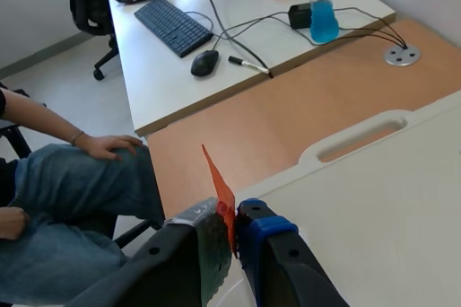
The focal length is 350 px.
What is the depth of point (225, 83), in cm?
83.4
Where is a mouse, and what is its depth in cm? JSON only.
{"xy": [204, 62], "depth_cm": 87.1}
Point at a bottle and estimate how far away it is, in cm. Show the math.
Pixel: (324, 23)
Endpoints: (311, 16), (333, 15)
Apparent size = √((333 − 311)² + (16 − 15)²) = 22 px
Physical size ≈ 5.1 cm
Distance from the camera = focal length × physical size / apparent size = 350 × 5.1 / 22 = 81.1 cm
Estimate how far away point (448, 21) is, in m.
0.724
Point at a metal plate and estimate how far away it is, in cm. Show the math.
Pixel: (398, 57)
Endpoints: (385, 55), (420, 55)
Apparent size = 420 − 385 = 35 px
Physical size ≈ 7.2 cm
Distance from the camera = focal length × physical size / apparent size = 350 × 7.2 / 35 = 72.0 cm
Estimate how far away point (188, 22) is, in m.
1.020
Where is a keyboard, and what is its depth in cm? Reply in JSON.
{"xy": [178, 30], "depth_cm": 101.1}
